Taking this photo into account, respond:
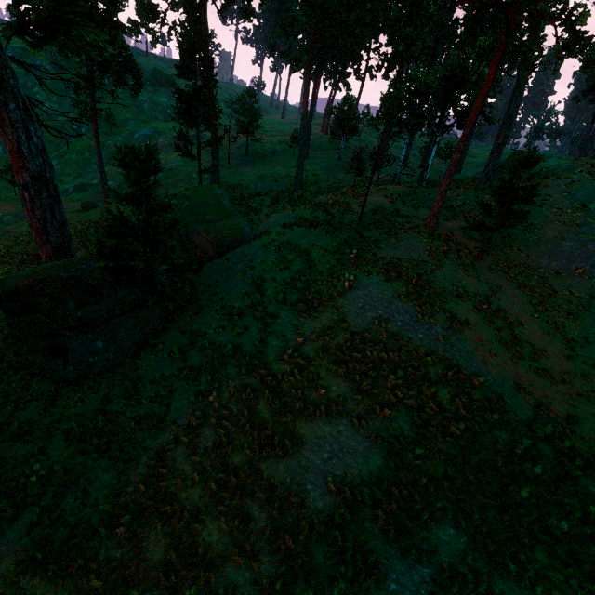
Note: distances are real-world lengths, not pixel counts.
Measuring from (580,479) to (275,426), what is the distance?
968 cm

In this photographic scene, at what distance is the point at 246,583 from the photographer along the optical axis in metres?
7.36

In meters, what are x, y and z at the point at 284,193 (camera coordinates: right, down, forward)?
(-1.43, -10.96, 31.47)

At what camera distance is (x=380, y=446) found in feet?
30.7

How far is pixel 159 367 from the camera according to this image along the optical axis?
13.2 metres

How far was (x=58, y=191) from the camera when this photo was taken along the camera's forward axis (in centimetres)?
1470

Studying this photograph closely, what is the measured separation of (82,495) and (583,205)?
31.2 metres

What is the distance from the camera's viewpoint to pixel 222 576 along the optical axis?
24.8ft

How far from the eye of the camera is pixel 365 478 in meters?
8.77

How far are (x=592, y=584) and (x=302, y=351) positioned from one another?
30.6 feet

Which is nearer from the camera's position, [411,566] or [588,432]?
[411,566]

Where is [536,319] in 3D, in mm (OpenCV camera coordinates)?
(12724, 1161, 15812)

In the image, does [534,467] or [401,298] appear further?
[401,298]

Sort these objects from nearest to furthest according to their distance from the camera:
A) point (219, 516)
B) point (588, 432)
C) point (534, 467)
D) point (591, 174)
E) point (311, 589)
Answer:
1. point (311, 589)
2. point (219, 516)
3. point (534, 467)
4. point (588, 432)
5. point (591, 174)

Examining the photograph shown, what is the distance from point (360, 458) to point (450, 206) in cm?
2316

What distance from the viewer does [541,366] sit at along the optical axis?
13.2m

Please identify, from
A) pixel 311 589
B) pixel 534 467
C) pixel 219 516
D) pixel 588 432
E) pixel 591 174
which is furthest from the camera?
pixel 591 174

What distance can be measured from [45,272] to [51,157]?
47.2 metres

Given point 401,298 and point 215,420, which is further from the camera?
point 401,298

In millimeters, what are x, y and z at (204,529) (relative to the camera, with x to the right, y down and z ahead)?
(-2645, 6566, 8422)

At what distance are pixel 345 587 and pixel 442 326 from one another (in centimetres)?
916

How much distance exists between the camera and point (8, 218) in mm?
30406

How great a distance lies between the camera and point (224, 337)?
13.4 meters
